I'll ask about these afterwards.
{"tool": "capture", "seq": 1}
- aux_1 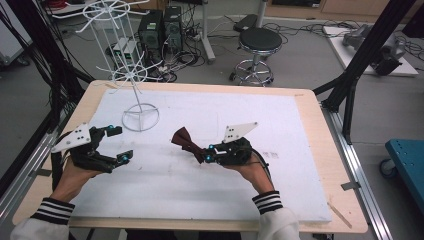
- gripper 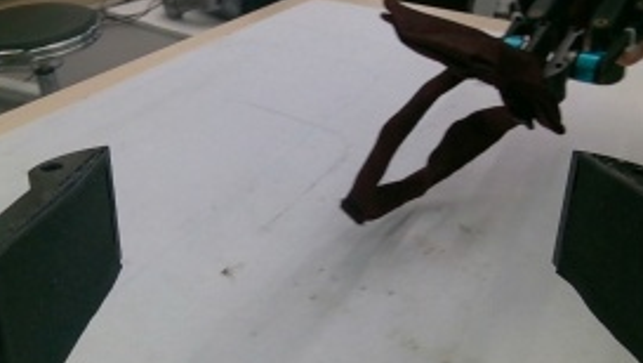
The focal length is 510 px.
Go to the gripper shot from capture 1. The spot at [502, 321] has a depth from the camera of 27 centimeters.
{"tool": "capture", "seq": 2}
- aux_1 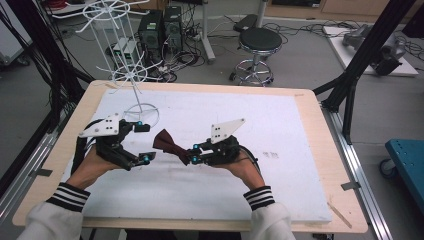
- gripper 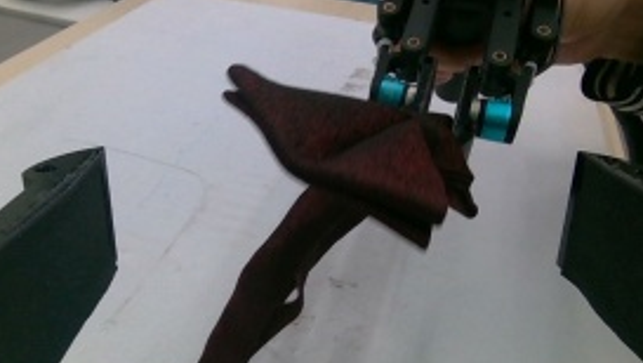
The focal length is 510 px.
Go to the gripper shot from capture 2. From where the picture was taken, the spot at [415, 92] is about 19 centimeters away.
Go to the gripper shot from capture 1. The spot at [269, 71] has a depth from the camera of 50 centimeters.
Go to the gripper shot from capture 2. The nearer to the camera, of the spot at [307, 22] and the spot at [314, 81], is the spot at [314, 81].
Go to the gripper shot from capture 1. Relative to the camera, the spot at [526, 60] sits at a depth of 24 centimeters.
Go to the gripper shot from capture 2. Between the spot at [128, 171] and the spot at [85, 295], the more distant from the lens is the spot at [128, 171].
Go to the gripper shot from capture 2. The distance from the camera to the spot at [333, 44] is 54 centimeters.
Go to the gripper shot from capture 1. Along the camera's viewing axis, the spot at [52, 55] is 110 centimeters out.
